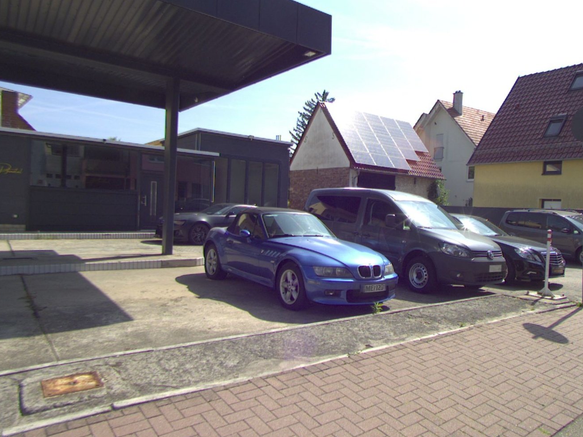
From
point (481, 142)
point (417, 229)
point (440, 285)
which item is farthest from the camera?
point (481, 142)

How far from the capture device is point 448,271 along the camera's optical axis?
6.54 m

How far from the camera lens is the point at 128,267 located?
338 inches

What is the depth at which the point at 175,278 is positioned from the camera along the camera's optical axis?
7.42 m

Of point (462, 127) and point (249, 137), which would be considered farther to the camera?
point (462, 127)

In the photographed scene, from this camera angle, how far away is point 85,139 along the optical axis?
14.6 metres

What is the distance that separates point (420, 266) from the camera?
6.55 meters

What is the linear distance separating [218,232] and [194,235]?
0.73 meters

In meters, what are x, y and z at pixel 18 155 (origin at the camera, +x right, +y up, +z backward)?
(-9.70, 2.16, -16.55)

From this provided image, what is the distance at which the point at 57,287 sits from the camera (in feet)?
21.7

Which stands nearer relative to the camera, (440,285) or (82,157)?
(440,285)

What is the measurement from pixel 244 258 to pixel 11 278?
4149mm

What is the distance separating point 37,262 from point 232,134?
1191 centimetres

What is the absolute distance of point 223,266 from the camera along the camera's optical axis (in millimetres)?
6070

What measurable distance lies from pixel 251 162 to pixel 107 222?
22.0 ft

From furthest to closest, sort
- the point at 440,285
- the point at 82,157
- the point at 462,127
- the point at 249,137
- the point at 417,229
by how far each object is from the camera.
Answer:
the point at 462,127, the point at 249,137, the point at 82,157, the point at 417,229, the point at 440,285

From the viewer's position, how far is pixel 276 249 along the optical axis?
5501 millimetres

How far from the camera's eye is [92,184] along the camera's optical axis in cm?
1795

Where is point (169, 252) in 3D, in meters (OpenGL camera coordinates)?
(-2.09, -0.57, -7.80)

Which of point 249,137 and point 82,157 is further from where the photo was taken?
point 249,137

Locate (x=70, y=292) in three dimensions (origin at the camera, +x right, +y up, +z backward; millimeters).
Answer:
(-3038, -981, -6327)

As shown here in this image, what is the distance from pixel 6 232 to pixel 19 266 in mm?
6730

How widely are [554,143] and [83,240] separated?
19.0 meters
